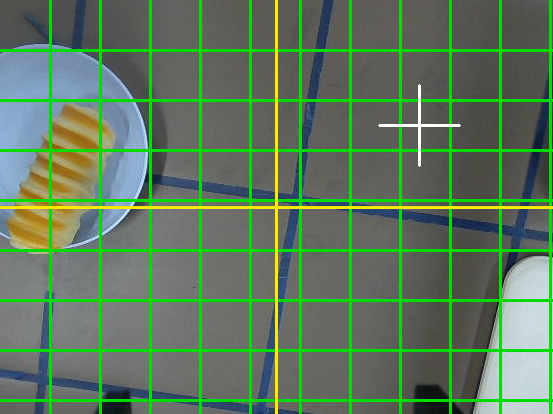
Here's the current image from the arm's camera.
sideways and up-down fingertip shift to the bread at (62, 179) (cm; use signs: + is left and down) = [+17.5, -7.5]
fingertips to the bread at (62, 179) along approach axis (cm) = 28.6
